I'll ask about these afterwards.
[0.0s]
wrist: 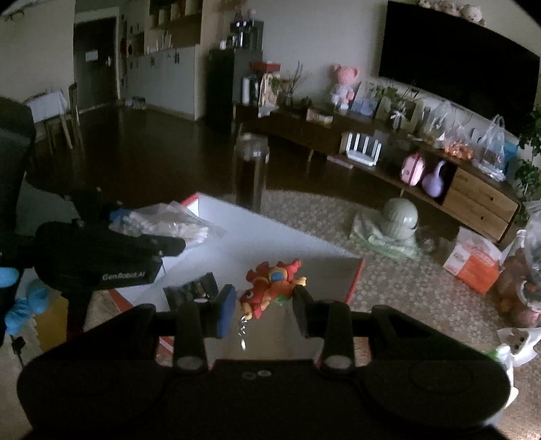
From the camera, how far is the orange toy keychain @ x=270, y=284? 0.15 m
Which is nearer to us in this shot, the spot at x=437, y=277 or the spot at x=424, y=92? the spot at x=437, y=277
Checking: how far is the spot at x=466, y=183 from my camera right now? 1.16 m
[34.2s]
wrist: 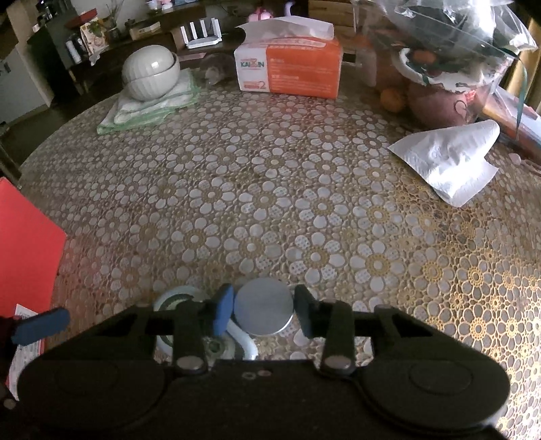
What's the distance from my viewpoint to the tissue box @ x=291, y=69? 0.26 m
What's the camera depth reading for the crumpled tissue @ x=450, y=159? 0.20 m
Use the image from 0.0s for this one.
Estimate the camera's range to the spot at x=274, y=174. 1.82 m
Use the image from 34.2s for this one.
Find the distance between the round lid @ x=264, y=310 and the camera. 0.14 m
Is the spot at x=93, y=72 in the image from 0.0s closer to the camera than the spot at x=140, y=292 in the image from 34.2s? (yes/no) no
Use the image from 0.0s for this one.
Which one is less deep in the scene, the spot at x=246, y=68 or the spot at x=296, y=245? the spot at x=296, y=245
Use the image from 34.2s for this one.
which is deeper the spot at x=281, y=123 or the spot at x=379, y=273 the spot at x=281, y=123
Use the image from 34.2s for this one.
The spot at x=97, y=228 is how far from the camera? 0.22 m
